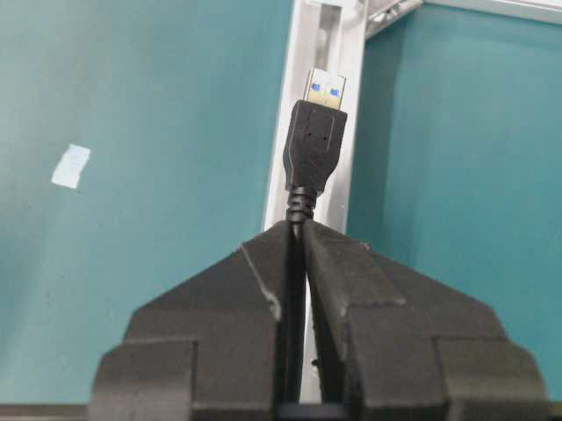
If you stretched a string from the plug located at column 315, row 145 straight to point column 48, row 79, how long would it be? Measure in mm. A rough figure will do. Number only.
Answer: 140
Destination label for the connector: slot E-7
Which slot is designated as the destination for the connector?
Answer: Slot E-7
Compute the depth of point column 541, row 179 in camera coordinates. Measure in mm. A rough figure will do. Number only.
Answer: 244
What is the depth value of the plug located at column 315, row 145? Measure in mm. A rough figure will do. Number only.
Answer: 161
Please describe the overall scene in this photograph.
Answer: A dark two-fingered gripper extends upward from the bottom of the picture, with a black USB connector and its cable between its fingers. Behind it, a pale metallic strip runs roughly vertically across a teal surface. A small whitish patch lies on the surface to the left.
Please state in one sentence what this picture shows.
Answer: The picture shows a dark gripper with a black USB cable connector at its fingertips, above a teal surface crossed by a pale metallic strip.
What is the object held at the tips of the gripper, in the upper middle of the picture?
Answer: A black USB connector
